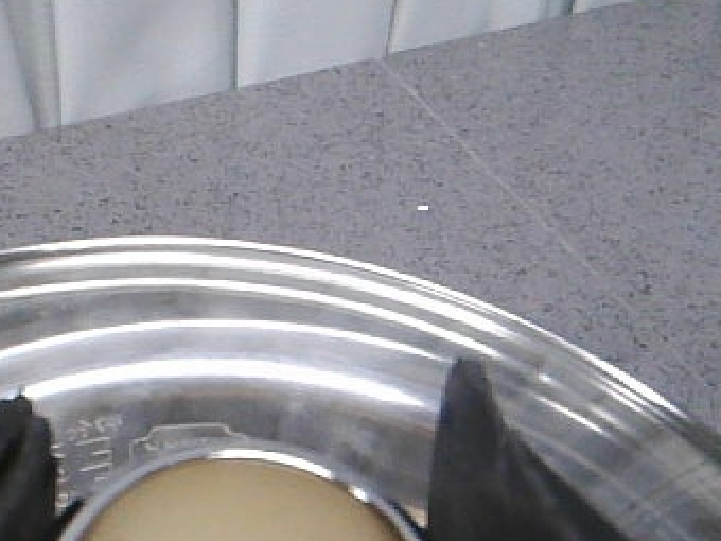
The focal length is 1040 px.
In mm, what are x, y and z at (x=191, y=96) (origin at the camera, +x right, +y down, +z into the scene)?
(-89, -92, 540)

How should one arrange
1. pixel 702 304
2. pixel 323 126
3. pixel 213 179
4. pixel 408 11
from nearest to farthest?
pixel 702 304 → pixel 213 179 → pixel 323 126 → pixel 408 11

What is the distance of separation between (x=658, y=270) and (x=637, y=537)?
0.283 meters

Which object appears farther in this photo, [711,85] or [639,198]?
[711,85]

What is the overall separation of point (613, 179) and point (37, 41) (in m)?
0.283

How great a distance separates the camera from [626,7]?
652mm

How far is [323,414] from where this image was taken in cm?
21.6

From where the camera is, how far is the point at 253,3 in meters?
0.521

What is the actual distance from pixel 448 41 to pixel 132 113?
0.193m

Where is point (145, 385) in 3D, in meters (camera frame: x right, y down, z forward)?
(-0.044, 0.023, 0.209)

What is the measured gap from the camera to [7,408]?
113 millimetres

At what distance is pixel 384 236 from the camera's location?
18.31 inches

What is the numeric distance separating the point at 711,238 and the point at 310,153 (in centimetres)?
18.7

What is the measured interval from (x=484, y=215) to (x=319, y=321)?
281mm

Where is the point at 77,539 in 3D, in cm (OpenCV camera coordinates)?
(-2.8, 2.7, 10.3)

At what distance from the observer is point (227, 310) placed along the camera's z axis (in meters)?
0.211

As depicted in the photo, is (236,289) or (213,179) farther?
(213,179)

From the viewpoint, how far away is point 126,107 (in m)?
0.523

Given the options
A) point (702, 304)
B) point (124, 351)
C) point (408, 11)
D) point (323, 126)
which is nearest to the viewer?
point (124, 351)

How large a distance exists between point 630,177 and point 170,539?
1.456 ft

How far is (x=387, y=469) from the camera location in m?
0.211

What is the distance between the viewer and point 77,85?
49.9 cm

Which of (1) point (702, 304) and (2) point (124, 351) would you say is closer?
(2) point (124, 351)
